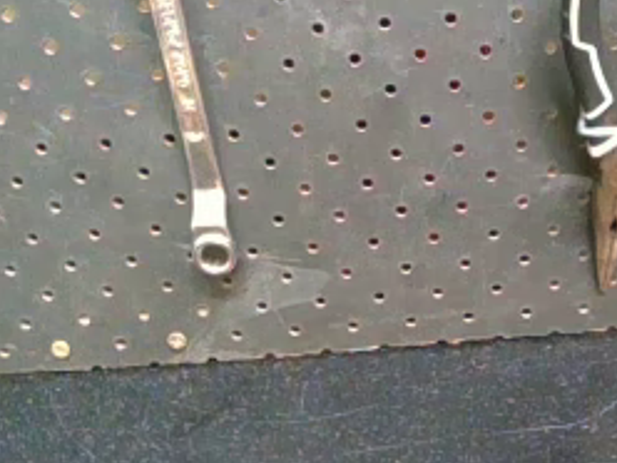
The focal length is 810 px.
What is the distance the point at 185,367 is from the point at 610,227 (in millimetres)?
202

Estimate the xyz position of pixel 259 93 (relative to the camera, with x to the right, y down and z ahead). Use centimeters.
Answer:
(-1.8, -5.5, 33.4)

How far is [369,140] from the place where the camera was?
0.34 meters

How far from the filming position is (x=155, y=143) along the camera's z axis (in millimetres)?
347

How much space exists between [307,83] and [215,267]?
0.09 meters

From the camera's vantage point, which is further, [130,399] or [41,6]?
[130,399]

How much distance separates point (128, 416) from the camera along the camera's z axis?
1.175 ft

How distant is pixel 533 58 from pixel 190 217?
158 millimetres

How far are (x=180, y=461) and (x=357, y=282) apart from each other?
0.10 m

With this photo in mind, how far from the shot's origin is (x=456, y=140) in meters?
0.33

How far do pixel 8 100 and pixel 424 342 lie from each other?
20.0 cm

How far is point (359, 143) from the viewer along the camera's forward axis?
0.34 metres

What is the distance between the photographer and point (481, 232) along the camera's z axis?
34.4 centimetres

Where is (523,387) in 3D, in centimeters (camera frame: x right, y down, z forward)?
(9.2, 6.6, 33.3)

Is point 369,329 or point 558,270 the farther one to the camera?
point 369,329

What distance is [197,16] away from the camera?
0.33m

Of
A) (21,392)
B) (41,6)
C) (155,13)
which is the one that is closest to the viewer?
(155,13)

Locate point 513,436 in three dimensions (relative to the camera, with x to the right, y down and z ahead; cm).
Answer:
(8.1, 8.1, 31.0)

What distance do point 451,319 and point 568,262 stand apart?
0.06 metres

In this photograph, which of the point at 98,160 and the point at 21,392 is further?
the point at 21,392

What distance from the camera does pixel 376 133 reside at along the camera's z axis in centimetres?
33.4

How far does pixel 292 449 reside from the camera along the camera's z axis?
1.066 feet

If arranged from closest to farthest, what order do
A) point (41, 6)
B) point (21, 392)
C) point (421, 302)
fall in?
point (41, 6) → point (421, 302) → point (21, 392)
